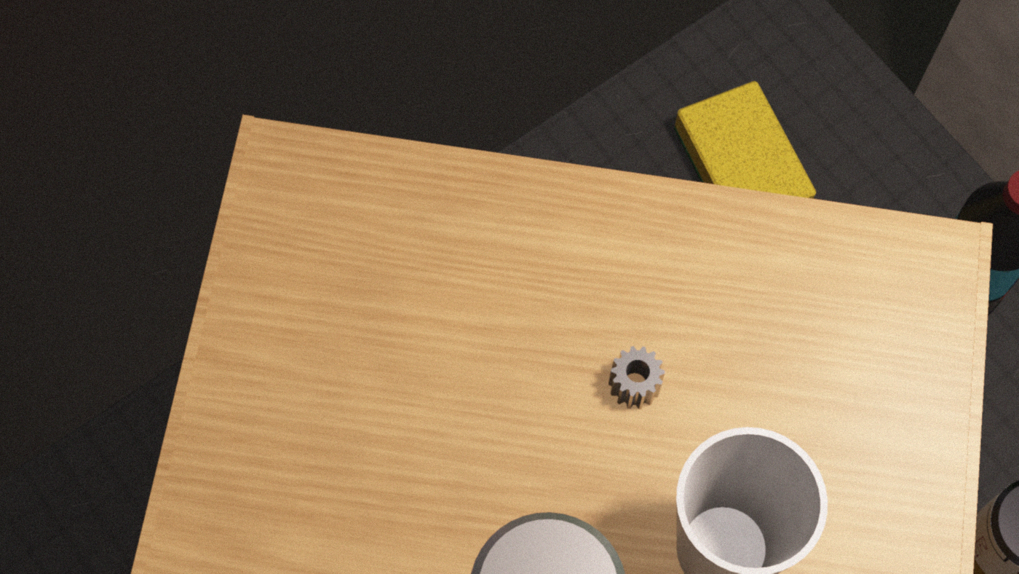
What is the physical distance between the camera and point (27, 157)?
7.081 ft

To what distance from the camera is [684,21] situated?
2.239 metres

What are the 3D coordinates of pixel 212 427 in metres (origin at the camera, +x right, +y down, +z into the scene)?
(-0.150, 0.071, 0.835)

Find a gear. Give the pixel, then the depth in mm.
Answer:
(640, 367), 836 mm

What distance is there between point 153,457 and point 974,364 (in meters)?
0.659

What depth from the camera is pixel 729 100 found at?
1334 millimetres

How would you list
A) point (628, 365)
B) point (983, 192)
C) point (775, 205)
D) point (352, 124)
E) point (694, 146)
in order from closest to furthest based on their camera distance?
1. point (628, 365)
2. point (775, 205)
3. point (983, 192)
4. point (694, 146)
5. point (352, 124)

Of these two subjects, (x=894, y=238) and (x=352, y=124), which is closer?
(x=894, y=238)

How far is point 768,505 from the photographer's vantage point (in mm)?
789

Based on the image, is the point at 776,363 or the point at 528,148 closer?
the point at 776,363

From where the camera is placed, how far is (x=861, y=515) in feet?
2.691

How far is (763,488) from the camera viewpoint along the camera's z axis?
0.780 meters

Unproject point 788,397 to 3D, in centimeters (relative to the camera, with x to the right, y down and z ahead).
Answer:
(14.3, 5.6, 84.2)

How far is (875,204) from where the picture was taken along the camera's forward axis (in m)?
1.337

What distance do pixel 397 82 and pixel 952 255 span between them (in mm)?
1408

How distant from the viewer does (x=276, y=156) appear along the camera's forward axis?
2.922ft

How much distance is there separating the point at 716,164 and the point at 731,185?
0.021 meters

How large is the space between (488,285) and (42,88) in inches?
58.59
